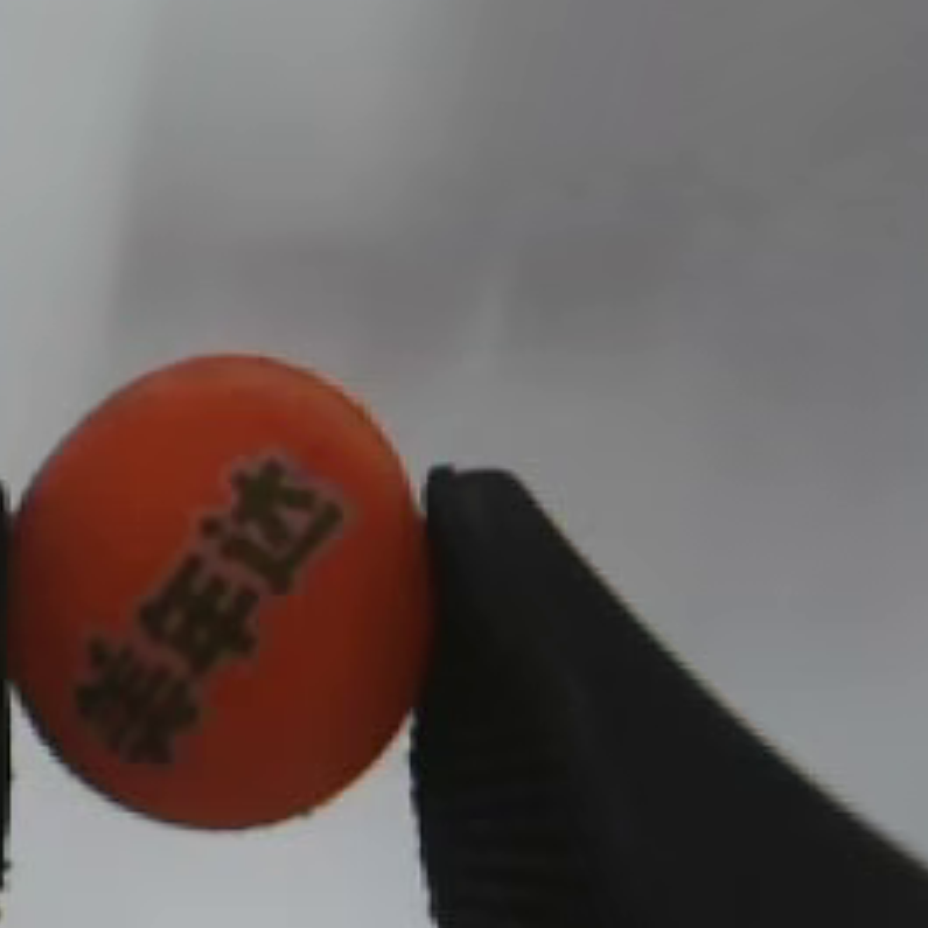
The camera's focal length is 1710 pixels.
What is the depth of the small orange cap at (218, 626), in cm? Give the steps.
True size ≈ 3.1 cm
Endpoints: (218, 358), (218, 831)
Size in the image = 831 - 358 = 473 px
Depth = focal length × true size / size in the image = 1710 × 3.1 / 473 = 11.2 cm
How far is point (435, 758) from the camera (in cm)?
10.9
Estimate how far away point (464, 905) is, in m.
0.104
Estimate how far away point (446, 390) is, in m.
0.154
